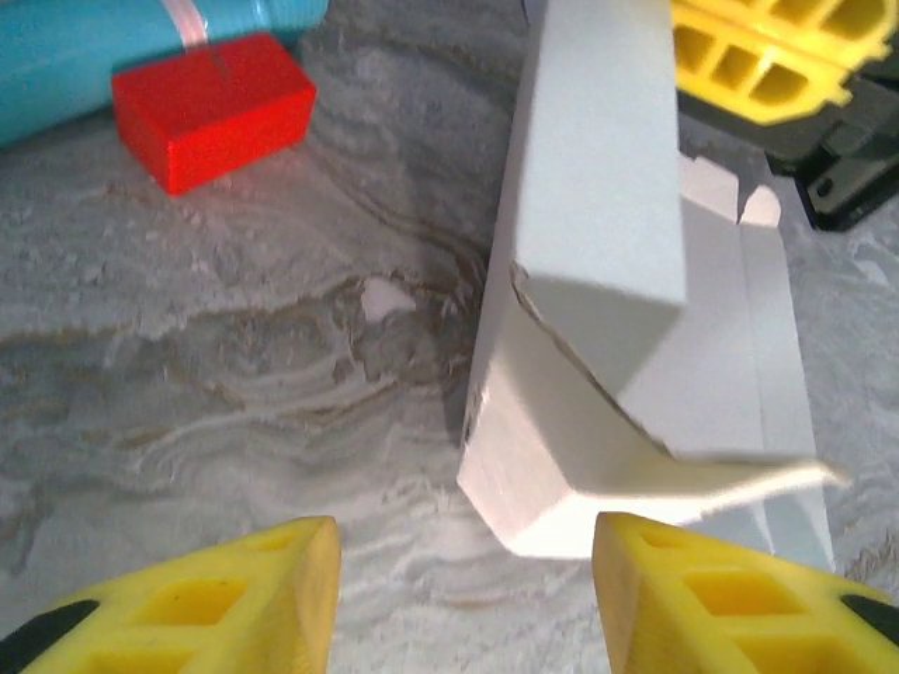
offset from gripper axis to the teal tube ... 12.0 cm to the left, then 7.9 cm up
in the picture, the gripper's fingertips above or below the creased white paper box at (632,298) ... below
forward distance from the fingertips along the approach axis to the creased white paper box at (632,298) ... 1.1 cm
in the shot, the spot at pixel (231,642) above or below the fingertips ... below
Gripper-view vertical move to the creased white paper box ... up
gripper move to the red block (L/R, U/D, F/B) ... 8.5 cm to the left, then 6.1 cm up, then 12.2 cm forward
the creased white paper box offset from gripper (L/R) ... 2.6 cm to the right
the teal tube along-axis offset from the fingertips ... 11.4 cm
